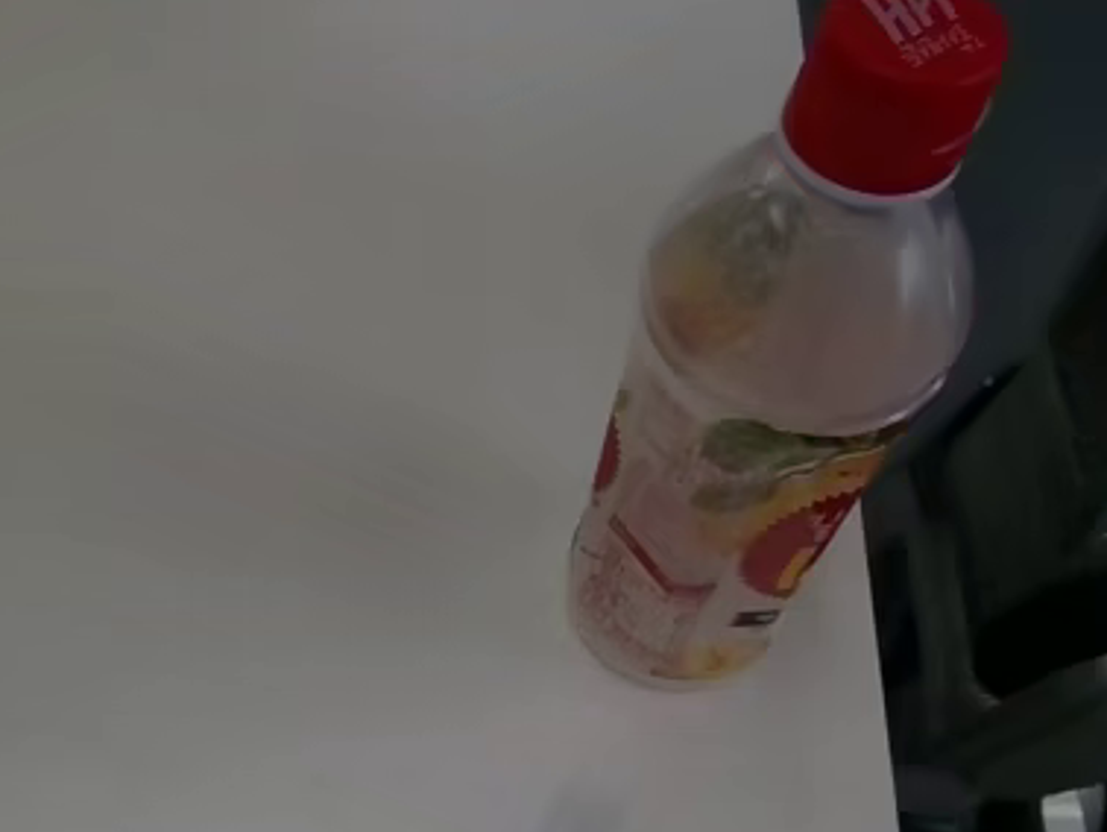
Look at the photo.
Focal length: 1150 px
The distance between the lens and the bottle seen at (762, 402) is 23 centimetres.
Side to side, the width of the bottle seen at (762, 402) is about 6 centimetres.
